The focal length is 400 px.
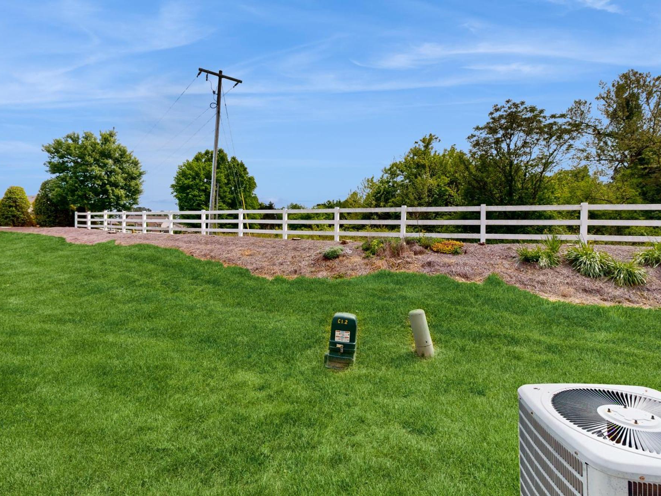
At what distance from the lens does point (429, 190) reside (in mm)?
22901

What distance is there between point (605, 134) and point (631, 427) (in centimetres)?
2791

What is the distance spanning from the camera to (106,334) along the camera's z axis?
647 centimetres

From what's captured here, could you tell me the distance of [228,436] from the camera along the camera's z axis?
11.5 feet

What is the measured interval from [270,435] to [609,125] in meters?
27.9

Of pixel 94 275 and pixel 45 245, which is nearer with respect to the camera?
pixel 94 275

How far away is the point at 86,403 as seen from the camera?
4.18 meters

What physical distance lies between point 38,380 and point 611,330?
7699 millimetres

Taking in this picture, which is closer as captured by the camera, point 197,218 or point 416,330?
point 416,330

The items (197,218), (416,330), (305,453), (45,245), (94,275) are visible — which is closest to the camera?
(305,453)

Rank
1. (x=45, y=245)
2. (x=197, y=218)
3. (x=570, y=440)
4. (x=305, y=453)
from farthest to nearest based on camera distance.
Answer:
(x=197, y=218) → (x=45, y=245) → (x=305, y=453) → (x=570, y=440)

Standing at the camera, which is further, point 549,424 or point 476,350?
point 476,350

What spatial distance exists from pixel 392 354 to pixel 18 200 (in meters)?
33.4

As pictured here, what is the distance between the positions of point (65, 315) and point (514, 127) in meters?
18.8

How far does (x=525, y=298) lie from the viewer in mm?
6913

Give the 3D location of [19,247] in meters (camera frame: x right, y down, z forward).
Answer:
(-12.74, -0.03, 16.56)

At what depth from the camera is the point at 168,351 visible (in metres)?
5.59

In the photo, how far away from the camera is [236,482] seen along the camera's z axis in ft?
9.60

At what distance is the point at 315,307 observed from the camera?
7141 mm

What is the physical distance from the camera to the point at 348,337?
502cm

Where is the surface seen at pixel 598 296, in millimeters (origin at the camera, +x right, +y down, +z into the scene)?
(4910, 893, 7152)

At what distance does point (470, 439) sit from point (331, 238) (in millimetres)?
13108

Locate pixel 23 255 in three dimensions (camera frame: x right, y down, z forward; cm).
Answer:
(-1115, 26, 1470)
